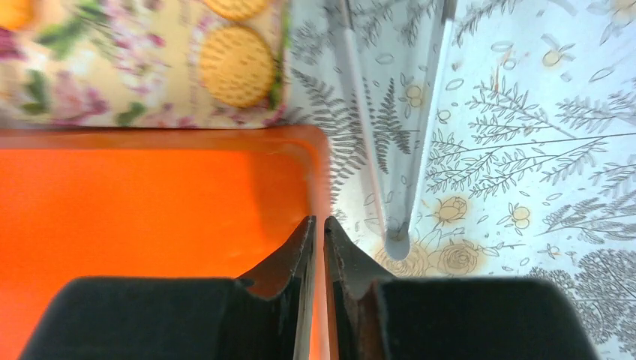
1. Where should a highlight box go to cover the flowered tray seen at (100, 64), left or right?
left
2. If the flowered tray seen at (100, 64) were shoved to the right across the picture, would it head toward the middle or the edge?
the middle
